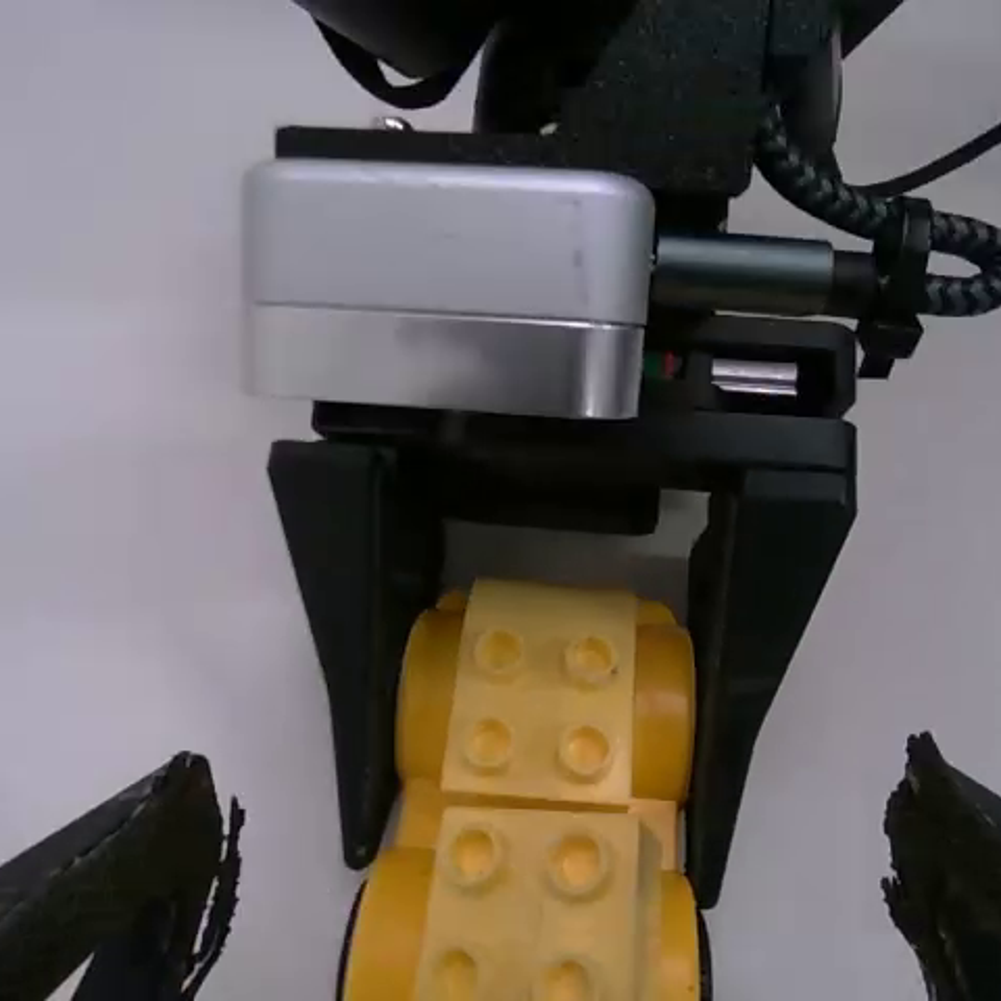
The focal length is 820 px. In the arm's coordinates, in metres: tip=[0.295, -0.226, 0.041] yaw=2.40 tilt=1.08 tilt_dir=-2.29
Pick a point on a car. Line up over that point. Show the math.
Car: at (539, 691)
Going straight down, the gripper lands at: (556, 873)
Gap right in the image ≈ -0.003 m
Gap up in the image ≈ 0.031 m
Image right, in the arm's axes = (cos(yaw), sin(yaw)) = (cos(2.40), sin(2.40)) = (-0.737, 0.675)
Image up, in the arm's axes = (-sin(yaw), cos(yaw)) = (-0.675, -0.737)
Move = gap right × image right + gap up × image up = -0.003 × (-0.737, 0.675) + 0.031 × (-0.675, -0.737) = (-0.019, -0.025) m
Goal = tip + move = (0.295, -0.226) + (-0.019, -0.025) = (0.276, -0.251) m
Distance to move = √((-0.019)² + (-0.025)²) = 0.031 m
Lined up before the move (within 0.02 m)? 0.031 ≥ 0.02, so no
